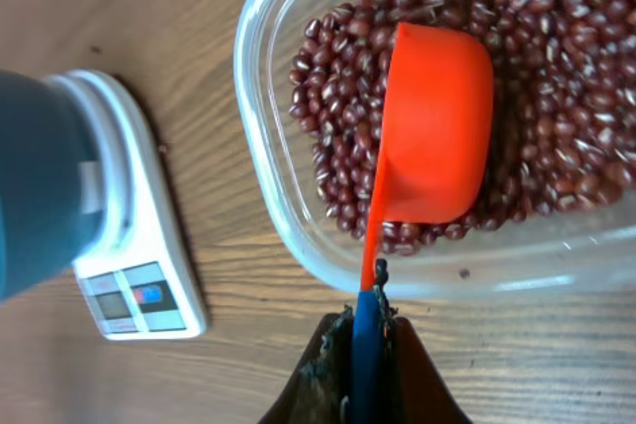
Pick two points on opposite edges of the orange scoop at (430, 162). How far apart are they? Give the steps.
True size ~ 3.1 cm
Opposite edges: (378, 155), (484, 170)
Size in the image = sqrt((484 - 378)**2 + (170 - 155)**2) = 107 px
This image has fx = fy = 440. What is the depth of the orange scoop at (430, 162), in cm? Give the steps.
Depth = focal length * true size / size in the image = 440 * 3.1 / 107 = 12.7 cm
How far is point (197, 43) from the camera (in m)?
0.286
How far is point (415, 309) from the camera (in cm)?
22.0
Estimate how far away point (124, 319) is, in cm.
36.7
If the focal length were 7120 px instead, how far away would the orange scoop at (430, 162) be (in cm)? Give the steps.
Depth = focal length * true size / size in the image = 7120 * 3.1 / 107 = 206.3 cm
